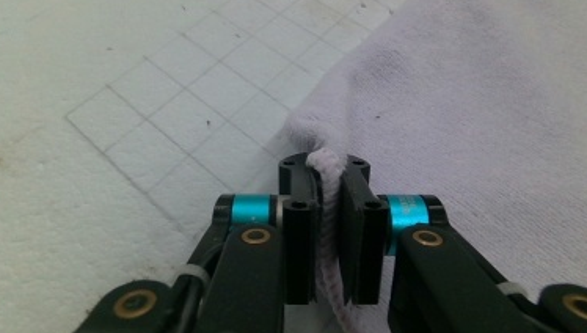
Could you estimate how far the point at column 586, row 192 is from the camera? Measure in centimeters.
The depth is 11 cm.
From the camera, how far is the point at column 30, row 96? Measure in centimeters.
Roughly 13 cm from the viewpoint.
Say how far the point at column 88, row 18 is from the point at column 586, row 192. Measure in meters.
That's roughly 0.20 m.
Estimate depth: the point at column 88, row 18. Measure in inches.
Roughly 6 in.
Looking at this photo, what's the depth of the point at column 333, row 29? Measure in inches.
The depth is 6 in.
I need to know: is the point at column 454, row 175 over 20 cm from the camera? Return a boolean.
false
